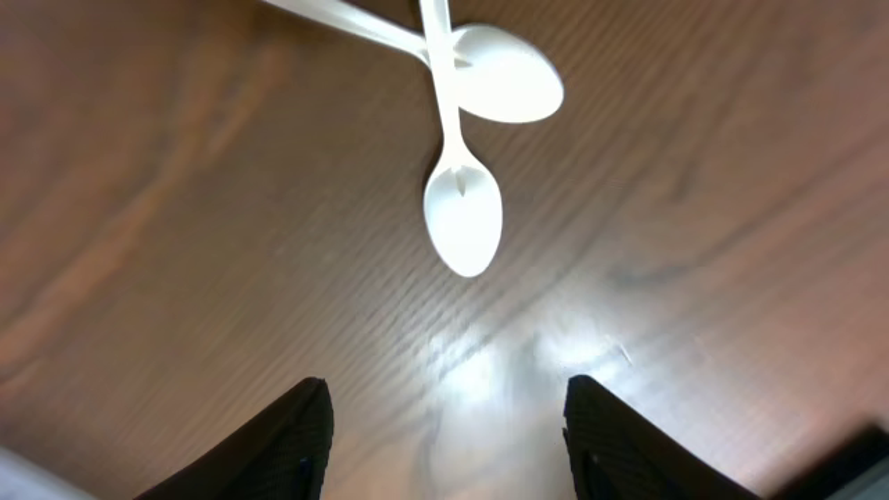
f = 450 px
To bring the jaws onto the spoon at (x=507, y=82) vertically in the wrist view, the gripper should travel 5.5cm up.
The approach-axis offset between the TCP and the spoon at (x=507, y=82) is 14.6cm.
The TCP must translate sideways to align with the spoon at (x=507, y=82), by 3.0cm right.
